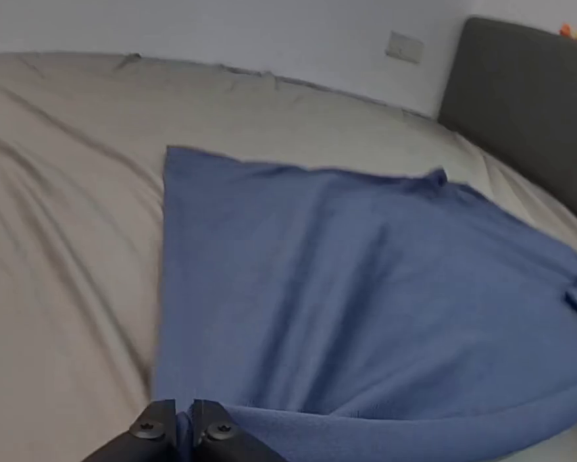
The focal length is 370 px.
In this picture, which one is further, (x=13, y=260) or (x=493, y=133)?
(x=493, y=133)

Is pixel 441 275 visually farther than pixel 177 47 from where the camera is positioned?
No

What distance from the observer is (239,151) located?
59.9cm

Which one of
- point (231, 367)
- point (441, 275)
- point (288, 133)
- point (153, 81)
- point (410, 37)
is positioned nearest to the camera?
point (231, 367)

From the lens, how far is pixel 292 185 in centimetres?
47.1

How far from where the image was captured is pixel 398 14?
135.2 centimetres

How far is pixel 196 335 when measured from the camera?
9.80 inches

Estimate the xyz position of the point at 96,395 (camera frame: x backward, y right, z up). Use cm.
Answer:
(-19.8, -11.6, -10.6)

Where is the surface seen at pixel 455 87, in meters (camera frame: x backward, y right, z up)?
(-1.482, 0.749, 0.598)

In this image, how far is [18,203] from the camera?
1.079 ft

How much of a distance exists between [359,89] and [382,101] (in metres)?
0.118

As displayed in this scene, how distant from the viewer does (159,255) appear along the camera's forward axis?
328mm

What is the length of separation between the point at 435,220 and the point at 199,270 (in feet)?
1.081

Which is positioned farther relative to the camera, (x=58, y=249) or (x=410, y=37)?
(x=410, y=37)

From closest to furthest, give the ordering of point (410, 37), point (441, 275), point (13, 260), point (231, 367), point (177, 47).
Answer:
point (231, 367) < point (13, 260) < point (441, 275) < point (177, 47) < point (410, 37)

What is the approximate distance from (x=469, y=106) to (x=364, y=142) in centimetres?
85.1

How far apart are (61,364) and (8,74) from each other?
990mm

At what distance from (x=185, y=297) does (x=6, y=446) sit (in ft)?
0.554

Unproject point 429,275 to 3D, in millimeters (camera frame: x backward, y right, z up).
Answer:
(-376, 147, -44)

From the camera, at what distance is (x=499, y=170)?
108.5 cm

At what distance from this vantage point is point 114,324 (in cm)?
24.7

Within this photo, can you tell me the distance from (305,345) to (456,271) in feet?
0.739

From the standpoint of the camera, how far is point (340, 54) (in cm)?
139.6
